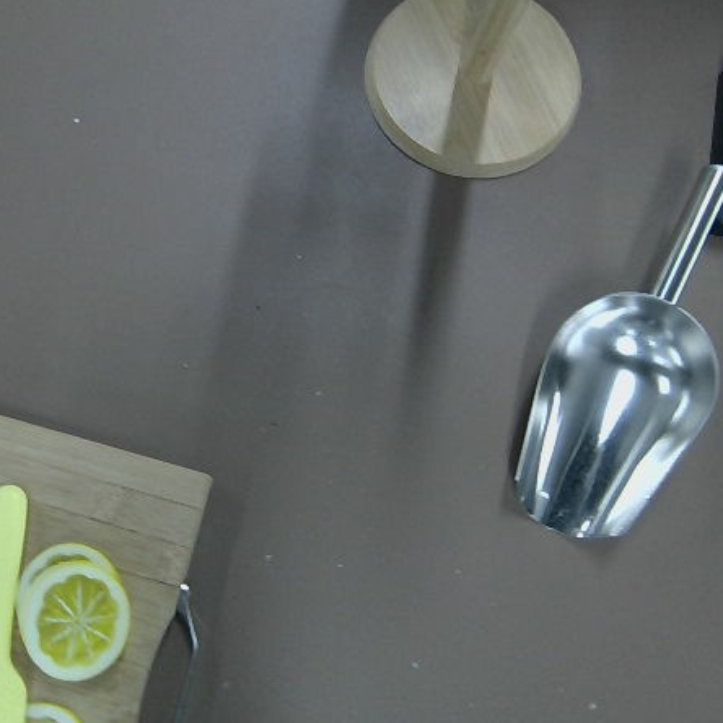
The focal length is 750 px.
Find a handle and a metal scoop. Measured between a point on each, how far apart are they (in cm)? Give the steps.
Handle: at (715, 178), depth ≈ 45.1 cm
Metal scoop: at (626, 393), depth ≈ 45.2 cm
Gap across the image ≈ 14.0 cm
Depth gap = 45.2 − 45.1 = 0.1 cm
Straight-line distance = √(gap across the image² + depth gap²) = √(14.0² + 0.1²) = 14.0 cm
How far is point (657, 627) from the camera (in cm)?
44.1
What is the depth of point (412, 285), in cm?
49.4
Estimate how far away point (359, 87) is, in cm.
53.2
